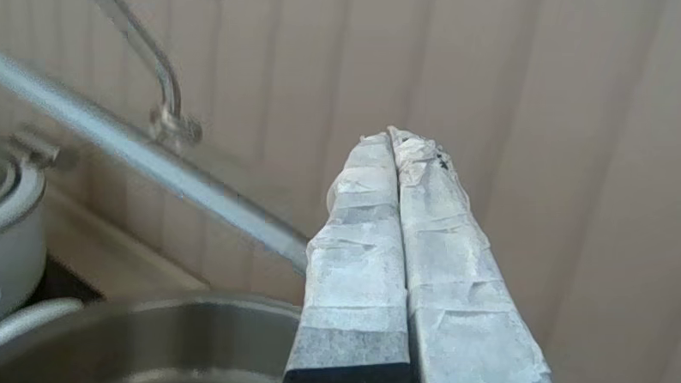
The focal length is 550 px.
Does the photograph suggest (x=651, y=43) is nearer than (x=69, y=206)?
Yes

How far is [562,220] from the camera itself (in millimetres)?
380

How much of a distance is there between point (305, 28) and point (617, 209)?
0.29 metres

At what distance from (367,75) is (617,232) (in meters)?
0.22

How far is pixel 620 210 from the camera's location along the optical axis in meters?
0.36

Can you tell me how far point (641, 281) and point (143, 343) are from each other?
0.37m

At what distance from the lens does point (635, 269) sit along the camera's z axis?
1.172 feet

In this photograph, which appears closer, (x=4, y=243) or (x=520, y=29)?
(x=520, y=29)

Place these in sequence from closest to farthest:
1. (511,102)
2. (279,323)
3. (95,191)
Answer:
(511,102) → (279,323) → (95,191)

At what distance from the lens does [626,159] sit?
0.35m

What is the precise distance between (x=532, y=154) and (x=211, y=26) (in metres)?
0.34

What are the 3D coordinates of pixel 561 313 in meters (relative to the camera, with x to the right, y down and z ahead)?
(0.158, 0.087, 0.394)

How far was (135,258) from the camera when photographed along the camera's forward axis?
67.9 centimetres

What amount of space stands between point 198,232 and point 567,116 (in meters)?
0.42

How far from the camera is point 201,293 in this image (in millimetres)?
466

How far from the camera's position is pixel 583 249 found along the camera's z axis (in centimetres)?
37.5

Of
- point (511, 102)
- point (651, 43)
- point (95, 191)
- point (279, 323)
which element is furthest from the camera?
point (95, 191)

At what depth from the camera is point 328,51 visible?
46.6 cm

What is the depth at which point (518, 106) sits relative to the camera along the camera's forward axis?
381mm

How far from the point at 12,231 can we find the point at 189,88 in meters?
0.22

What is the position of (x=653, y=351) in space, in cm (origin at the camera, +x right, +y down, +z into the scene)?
(20.7, 10.6, 36.1)

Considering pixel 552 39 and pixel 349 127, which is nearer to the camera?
pixel 552 39

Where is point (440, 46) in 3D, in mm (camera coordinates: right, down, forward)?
(74, -107, 406)
